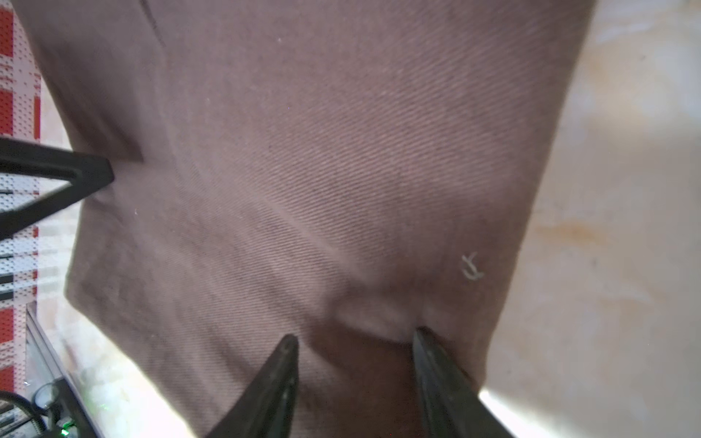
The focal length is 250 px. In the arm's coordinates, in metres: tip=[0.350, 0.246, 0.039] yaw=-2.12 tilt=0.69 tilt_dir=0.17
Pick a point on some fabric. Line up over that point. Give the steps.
Fabric: pixel (303, 151)
Going straight down, the gripper lands at: (367, 342)
Gap right in the image ≈ -0.013 m
Gap up in the image ≈ 0.073 m
Image right, in the arm's axes = (cos(yaw), sin(yaw)) = (cos(-2.12), sin(-2.12)) = (-0.522, -0.853)
Image up, in the arm's axes = (-sin(yaw), cos(yaw)) = (0.853, -0.522)
Move = gap right * image right + gap up * image up = -0.013 * (-0.522, -0.853) + 0.073 * (0.853, -0.522) = (0.069, -0.027) m
Goal = tip + move = (0.350, 0.246) + (0.069, -0.027) = (0.419, 0.219) m
Distance to move = sqrt(0.069^2 + (-0.027)^2) = 0.074 m
Lined up to begin with (within 0.02 m)? 0.074 >= 0.02, so no
